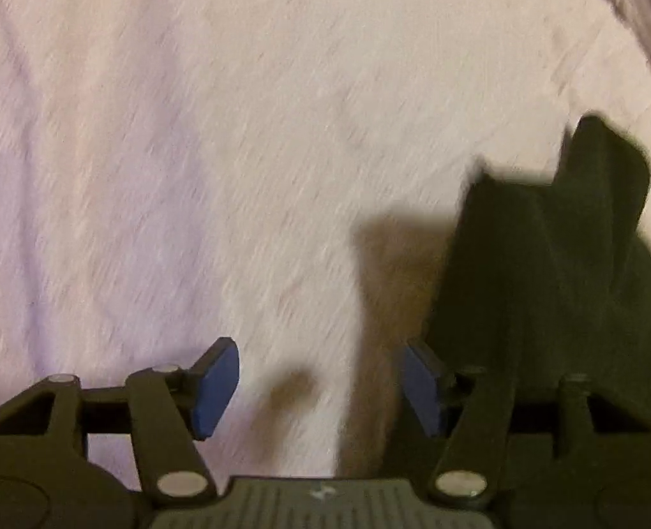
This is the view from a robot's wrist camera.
sensor-to-pink bedspread @ (203, 113) distance (mm): 207
camera-to-surface at (466, 64) distance (mm): 299
depth order the surface at (362, 318) vs the surface at (36, 156) - farther: surface at (362, 318)
measured depth of the surface at (267, 335) (mm): 200
range to the surface at (122, 80) (mm): 190
point-to-point distance the pink bedspread @ (203, 113)–the surface at (362, 318) (mm): 120
nearest pick (the surface at (10, 305), the surface at (604, 77)): surface at (10, 305)
estimated 3D distance, the surface at (604, 77) to the surface at (10, 305) (mm): 521
